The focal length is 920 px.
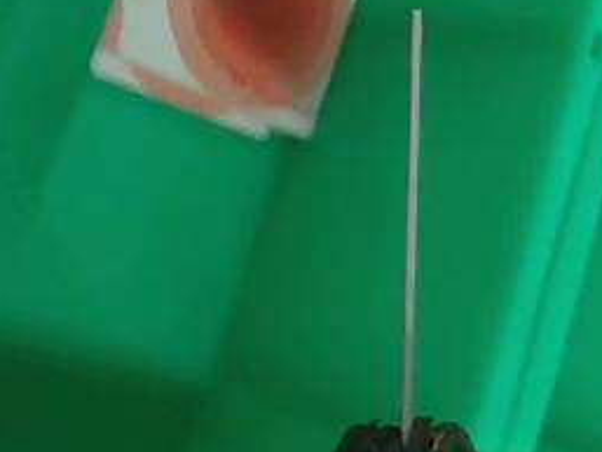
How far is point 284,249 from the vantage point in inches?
8.80

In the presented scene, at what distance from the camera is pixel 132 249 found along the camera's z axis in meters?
0.207

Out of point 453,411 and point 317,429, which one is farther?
point 317,429

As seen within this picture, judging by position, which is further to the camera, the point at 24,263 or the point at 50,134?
the point at 24,263

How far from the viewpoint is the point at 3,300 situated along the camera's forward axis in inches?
7.43

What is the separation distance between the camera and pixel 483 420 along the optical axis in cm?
17.7

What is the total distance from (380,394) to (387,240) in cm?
3.3

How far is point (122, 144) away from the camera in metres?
0.200

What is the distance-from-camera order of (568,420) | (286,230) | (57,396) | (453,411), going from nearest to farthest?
(453,411), (57,396), (286,230), (568,420)

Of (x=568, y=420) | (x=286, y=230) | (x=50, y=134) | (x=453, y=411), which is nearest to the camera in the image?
(x=50, y=134)

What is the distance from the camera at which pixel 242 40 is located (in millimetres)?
206

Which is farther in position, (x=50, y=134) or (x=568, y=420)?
(x=568, y=420)

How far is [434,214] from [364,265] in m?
0.021

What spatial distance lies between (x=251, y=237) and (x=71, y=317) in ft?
0.160

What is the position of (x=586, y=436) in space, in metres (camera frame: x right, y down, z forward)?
(0.090, 0.066, 0.286)

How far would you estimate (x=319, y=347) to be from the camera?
0.684 feet

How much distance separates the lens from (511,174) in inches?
7.28

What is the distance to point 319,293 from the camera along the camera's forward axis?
213 millimetres

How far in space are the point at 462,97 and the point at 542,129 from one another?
23mm

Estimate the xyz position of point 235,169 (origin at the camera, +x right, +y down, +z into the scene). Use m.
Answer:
(-0.015, -0.014, 0.222)

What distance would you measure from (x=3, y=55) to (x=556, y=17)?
123mm

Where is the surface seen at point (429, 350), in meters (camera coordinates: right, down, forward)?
(0.026, 0.025, 0.187)
